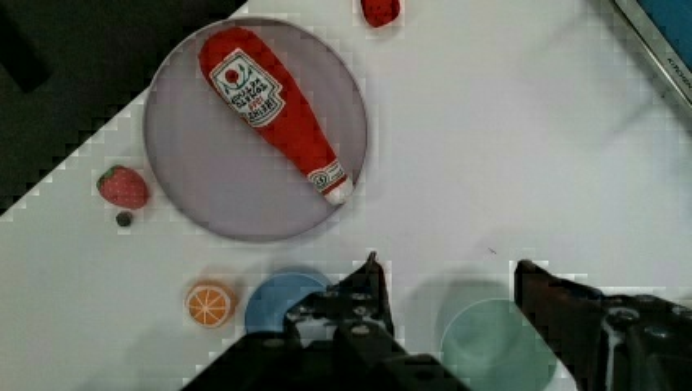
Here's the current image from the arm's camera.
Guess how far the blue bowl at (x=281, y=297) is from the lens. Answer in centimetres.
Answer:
Around 57.7 centimetres
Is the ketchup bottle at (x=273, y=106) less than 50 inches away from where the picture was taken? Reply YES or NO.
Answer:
YES
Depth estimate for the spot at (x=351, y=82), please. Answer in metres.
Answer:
Around 0.585 metres
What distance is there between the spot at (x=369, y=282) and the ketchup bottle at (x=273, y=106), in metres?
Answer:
Around 0.409 metres
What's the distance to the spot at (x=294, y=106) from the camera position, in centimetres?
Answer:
Around 53.4 centimetres
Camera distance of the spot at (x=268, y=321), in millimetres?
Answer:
Around 576 millimetres
